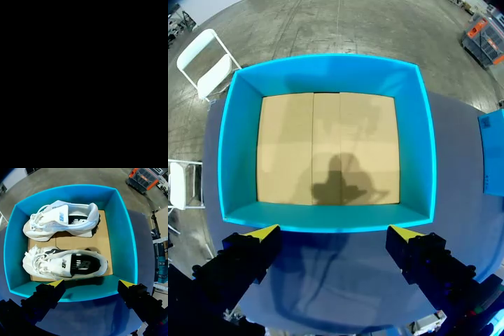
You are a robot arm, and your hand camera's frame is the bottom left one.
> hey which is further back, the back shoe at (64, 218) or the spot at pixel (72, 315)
the spot at pixel (72, 315)
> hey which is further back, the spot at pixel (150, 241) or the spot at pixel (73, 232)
the spot at pixel (150, 241)
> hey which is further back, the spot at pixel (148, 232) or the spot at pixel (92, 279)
the spot at pixel (148, 232)
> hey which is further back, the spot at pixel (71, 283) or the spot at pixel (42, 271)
the spot at pixel (71, 283)
